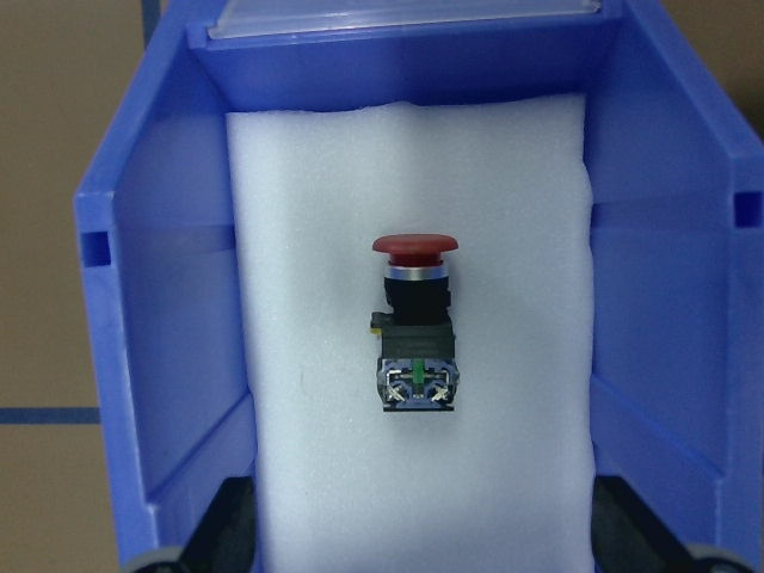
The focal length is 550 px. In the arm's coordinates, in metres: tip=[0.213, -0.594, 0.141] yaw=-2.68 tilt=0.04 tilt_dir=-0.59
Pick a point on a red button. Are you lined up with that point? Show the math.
Red button: pixel (414, 347)
Where the gripper would land: (418, 401)
Gap right in the image: about -0.001 m
Gap up in the image: about 0.024 m
Image right, in the arm's axes = (cos(yaw), sin(yaw)) = (cos(-2.68), sin(-2.68)) = (-0.895, -0.445)
Image up, in the arm's axes = (-sin(yaw), cos(yaw)) = (0.445, -0.895)
Move = gap right * image right + gap up * image up = -0.001 * (-0.895, -0.445) + 0.024 * (0.445, -0.895) = (0.012, -0.021) m
Goal = tip + move = (0.213, -0.594) + (0.012, -0.021) = (0.225, -0.615) m
Distance to move = sqrt(0.012^2 + (-0.021)^2) = 0.024 m
Lined up (within 0.02 m)? 0.024 >= 0.02, so no
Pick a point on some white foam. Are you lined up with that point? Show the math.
White foam: pixel (297, 238)
Where the gripper would land: (418, 401)
Gap right in the image: about -0.057 m
Gap up in the image: about 0.074 m
Image right, in the arm's axes = (cos(yaw), sin(yaw)) = (cos(-2.68), sin(-2.68)) = (-0.895, -0.445)
Image up, in the arm's axes = (-sin(yaw), cos(yaw)) = (0.445, -0.895)
Move = gap right * image right + gap up * image up = -0.057 * (-0.895, -0.445) + 0.074 * (0.445, -0.895) = (0.084, -0.041) m
Goal = tip + move = (0.213, -0.594) + (0.084, -0.041) = (0.297, -0.635) m
Distance to move = sqrt(0.084^2 + (-0.041)^2) = 0.093 m
Lined up (within 0.02 m)? 0.093 >= 0.02, so no
